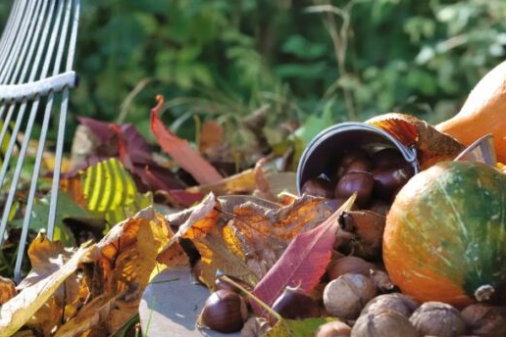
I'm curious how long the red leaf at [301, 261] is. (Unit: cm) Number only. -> 9.2
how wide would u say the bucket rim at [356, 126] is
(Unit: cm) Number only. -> 7.4
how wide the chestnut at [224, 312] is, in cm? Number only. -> 2.9
